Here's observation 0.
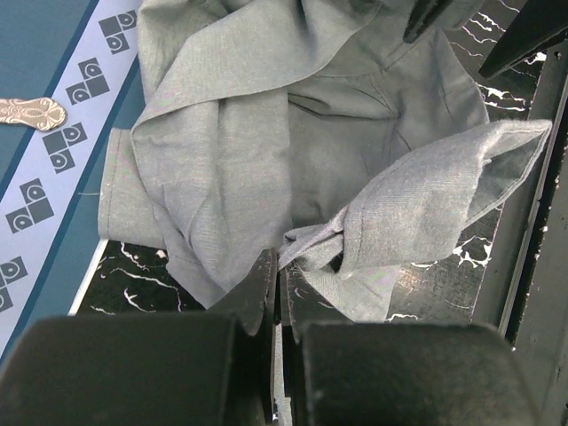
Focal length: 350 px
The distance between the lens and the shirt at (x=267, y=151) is 0.245 metres.
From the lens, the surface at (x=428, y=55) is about 0.282 metres away.
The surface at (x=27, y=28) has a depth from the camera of 0.268 metres.
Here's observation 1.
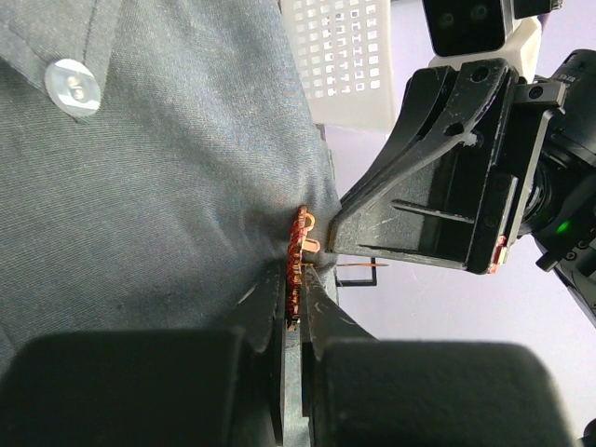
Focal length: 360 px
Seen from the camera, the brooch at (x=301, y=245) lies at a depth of 0.126 metres.
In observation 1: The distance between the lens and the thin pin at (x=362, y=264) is 0.680 metres.
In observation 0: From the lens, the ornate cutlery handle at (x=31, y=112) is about 0.259 metres away.
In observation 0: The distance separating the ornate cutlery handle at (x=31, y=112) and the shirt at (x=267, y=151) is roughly 0.183 metres.
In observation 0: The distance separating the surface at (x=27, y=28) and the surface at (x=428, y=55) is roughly 0.320 metres.
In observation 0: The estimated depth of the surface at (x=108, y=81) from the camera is 0.272 metres.
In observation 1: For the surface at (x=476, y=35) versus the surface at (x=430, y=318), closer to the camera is the surface at (x=476, y=35).
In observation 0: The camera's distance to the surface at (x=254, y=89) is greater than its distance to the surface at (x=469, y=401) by 0.205 metres.
